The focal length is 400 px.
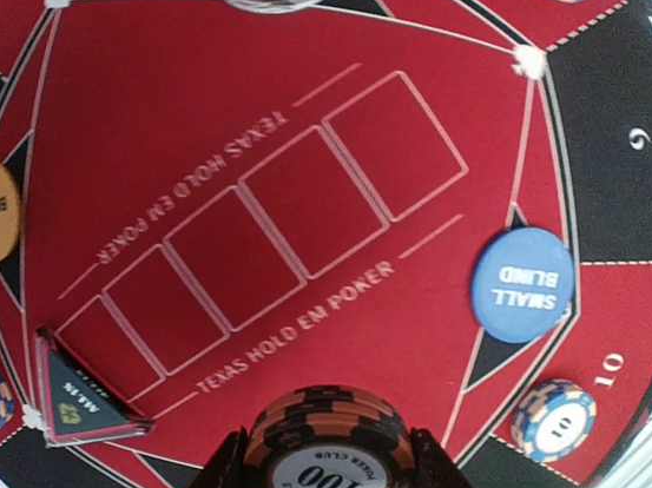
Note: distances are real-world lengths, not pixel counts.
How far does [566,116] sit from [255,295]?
147 millimetres

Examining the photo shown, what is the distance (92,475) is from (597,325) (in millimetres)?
267

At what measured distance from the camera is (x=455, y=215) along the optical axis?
0.477ft

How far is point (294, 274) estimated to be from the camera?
0.148m

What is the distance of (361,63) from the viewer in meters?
0.136

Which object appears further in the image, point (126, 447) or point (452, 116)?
point (126, 447)

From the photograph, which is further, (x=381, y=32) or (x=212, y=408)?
(x=212, y=408)

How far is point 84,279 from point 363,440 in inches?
5.26

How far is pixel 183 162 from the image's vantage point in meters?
0.140

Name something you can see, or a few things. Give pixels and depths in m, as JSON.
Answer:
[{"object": "round mat", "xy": [295, 152], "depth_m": 0.141}, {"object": "green triangular marker", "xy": [83, 404], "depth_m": 0.151}, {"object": "blue small-blind disc", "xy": [524, 284], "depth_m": 0.147}]

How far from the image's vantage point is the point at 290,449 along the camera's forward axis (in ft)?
0.245

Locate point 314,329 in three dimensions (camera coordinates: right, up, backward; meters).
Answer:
(-0.005, -0.033, -0.151)

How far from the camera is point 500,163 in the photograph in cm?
14.3

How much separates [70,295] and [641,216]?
0.262 m

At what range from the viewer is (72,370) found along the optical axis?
0.487 ft

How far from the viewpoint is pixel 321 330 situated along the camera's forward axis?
0.498 feet

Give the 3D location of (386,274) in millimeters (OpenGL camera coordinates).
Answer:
(23, -11, -149)
